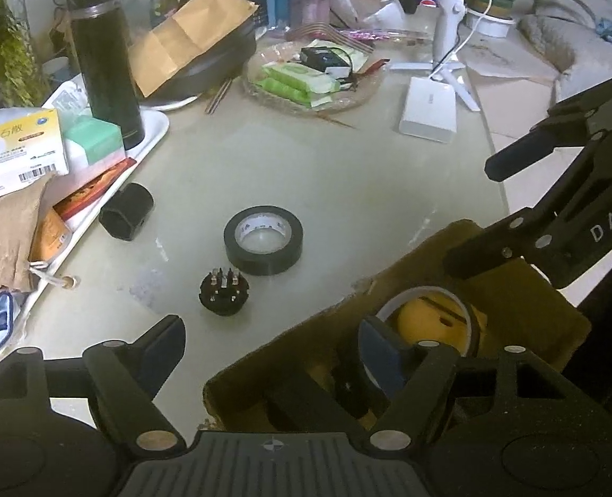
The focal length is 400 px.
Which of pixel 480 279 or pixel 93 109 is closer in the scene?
pixel 480 279

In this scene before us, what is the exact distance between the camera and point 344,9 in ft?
2.353

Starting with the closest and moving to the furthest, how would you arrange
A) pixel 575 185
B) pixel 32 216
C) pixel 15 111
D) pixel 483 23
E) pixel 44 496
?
1. pixel 44 496
2. pixel 575 185
3. pixel 32 216
4. pixel 15 111
5. pixel 483 23

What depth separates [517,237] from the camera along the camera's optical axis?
0.145 metres

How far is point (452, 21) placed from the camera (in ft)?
1.808

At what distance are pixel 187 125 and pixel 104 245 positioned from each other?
23.3cm

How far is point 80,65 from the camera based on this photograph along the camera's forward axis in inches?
14.92

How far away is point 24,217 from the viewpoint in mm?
280

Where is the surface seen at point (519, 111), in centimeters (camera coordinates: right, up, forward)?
(80.1, 49.2, 124.3)

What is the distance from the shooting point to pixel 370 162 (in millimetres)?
470

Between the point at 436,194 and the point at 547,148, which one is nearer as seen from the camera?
the point at 547,148

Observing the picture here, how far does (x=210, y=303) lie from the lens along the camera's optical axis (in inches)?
12.09

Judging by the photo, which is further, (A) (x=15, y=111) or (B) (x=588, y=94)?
(A) (x=15, y=111)

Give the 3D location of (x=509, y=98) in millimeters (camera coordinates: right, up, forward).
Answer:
(745, 526, 1209)

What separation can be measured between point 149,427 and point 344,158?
44.1cm

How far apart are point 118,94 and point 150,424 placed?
0.467m

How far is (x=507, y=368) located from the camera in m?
0.084

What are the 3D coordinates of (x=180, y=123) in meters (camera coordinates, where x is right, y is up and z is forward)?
(-0.178, 0.178, 0.524)

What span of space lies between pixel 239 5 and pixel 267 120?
178 mm

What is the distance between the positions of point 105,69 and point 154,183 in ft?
0.509

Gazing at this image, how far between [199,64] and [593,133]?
50.6cm

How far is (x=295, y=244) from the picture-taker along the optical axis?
0.355 m

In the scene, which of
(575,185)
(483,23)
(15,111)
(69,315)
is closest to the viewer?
(575,185)
